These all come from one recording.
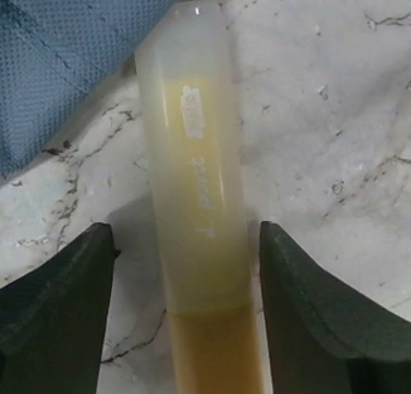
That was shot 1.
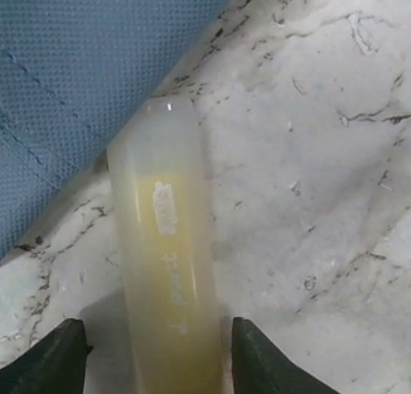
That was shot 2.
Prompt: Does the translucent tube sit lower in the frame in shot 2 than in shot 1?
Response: Yes

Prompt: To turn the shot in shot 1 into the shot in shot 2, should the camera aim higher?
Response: Yes

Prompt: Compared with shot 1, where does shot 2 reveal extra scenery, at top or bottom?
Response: Top

